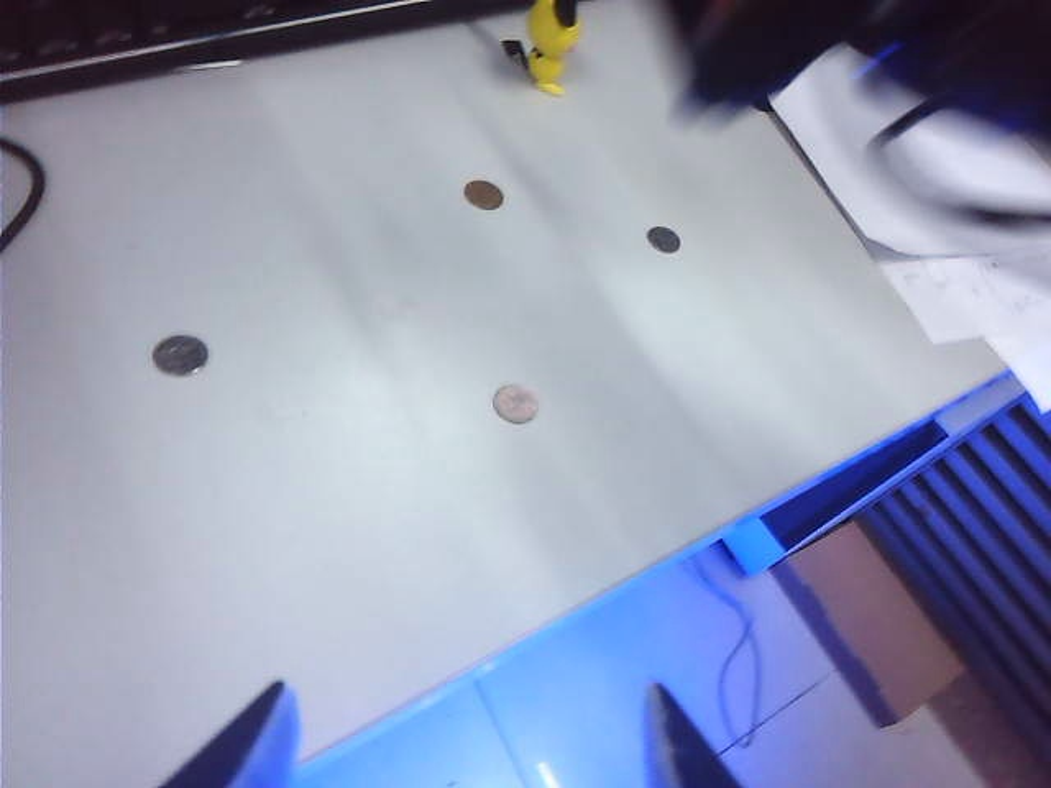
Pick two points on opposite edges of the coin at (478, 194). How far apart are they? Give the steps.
Actual size: about 2.1 cm
Endpoints: (463, 191), (503, 199)
Size in the image = sqrt((503 - 463)^2 + (199 - 191)^2) = 41 px
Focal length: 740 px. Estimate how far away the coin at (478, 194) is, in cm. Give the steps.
Distance = focal length * actual size / size in the image = 740 * 2.1 / 41 = 37.9 cm
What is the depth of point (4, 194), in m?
0.30
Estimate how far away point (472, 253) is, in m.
0.36
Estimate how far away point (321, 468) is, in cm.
27.7
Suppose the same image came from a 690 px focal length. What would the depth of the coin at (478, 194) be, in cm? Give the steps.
Distance = focal length * actual size / size in the image = 690 * 2.1 / 41 = 35.3 cm
